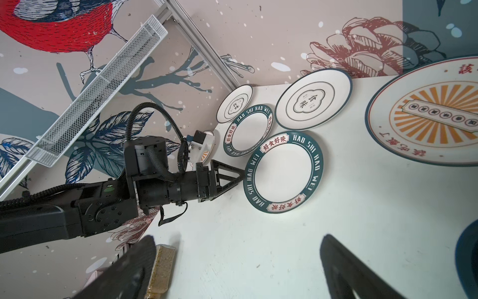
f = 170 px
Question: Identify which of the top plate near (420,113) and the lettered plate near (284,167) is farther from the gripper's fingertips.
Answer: The top plate.

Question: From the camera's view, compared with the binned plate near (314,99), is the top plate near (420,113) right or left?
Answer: Right.

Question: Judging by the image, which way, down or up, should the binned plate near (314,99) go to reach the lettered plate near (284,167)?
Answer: Down.

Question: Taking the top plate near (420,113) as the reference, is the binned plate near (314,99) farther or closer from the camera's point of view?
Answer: Farther.

